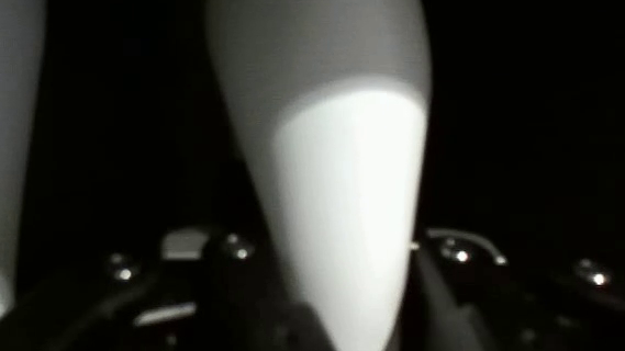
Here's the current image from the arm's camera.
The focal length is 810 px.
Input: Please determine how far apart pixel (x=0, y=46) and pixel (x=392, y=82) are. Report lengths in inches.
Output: roughly 2.7 inches
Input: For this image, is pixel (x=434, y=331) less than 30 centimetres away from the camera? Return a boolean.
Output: true
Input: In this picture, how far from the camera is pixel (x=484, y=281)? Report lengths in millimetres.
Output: roughly 127 millimetres
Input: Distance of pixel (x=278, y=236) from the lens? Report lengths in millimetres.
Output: roughly 141 millimetres
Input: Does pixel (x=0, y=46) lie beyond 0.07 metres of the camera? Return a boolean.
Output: true
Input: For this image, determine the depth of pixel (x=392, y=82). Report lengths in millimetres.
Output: roughly 137 millimetres
